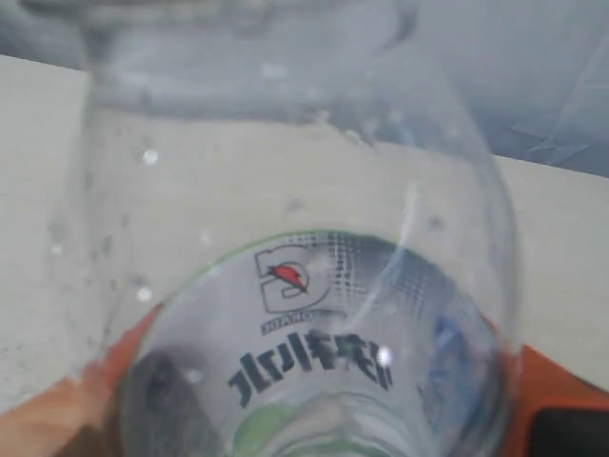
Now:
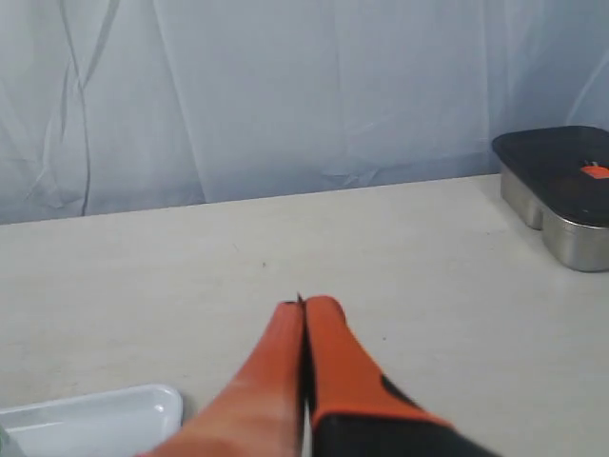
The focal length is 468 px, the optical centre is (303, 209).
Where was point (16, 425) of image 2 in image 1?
out of view
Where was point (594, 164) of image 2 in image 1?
out of view
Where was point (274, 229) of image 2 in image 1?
[452, 207]
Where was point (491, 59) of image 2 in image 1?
out of view
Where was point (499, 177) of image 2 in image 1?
out of view
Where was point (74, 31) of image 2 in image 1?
out of view
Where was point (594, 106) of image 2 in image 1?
out of view
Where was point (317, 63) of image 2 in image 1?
out of view
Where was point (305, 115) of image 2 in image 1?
[541, 42]
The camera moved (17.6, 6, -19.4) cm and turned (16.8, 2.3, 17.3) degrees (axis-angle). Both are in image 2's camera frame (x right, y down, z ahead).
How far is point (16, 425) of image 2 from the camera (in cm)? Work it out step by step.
Match in image 1: out of view, so can't triangulate
Depth by eye ~ 39.6 cm
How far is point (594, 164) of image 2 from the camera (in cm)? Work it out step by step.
Match in image 1: out of view, so can't triangulate
Depth by eye ~ 53.3 cm
